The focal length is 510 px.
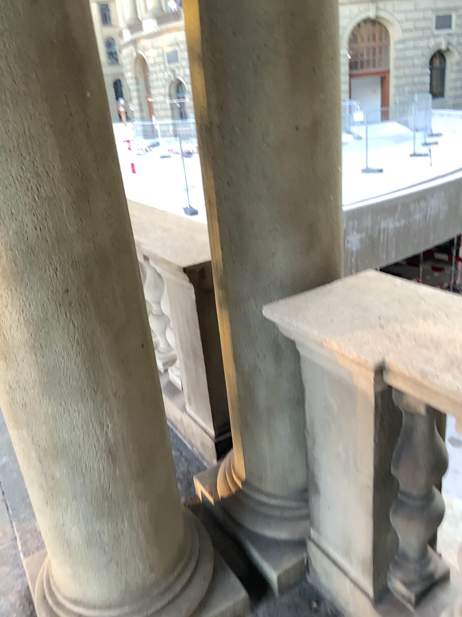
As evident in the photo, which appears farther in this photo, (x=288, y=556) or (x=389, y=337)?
(x=288, y=556)

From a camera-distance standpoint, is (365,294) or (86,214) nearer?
(86,214)

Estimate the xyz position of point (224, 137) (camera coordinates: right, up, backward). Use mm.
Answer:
(-16, 430, -1338)

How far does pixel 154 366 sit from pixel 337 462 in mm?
557

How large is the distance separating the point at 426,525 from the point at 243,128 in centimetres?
113

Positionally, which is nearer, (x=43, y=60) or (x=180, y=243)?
(x=43, y=60)

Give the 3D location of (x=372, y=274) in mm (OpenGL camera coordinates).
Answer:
(400, 75, -1427)

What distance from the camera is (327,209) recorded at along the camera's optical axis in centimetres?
144

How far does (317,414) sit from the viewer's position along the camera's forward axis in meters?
1.41

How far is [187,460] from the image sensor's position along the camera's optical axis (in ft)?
7.47

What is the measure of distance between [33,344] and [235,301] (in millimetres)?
611

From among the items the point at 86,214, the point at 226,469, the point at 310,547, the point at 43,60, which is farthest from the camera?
the point at 226,469

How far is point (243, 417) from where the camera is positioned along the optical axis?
176cm

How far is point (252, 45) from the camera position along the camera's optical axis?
1228mm

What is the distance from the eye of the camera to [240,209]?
1.40 m

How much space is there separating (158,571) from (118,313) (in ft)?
2.63

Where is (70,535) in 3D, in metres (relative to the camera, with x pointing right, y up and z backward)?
(-0.43, -0.62, -1.37)

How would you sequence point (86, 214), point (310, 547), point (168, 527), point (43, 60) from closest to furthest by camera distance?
point (43, 60), point (86, 214), point (168, 527), point (310, 547)

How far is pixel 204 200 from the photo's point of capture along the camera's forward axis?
1.49 meters

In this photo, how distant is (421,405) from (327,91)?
2.67ft

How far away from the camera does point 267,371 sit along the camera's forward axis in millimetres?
1568

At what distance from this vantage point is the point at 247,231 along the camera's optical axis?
1.42 meters

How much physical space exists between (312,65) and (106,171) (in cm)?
58
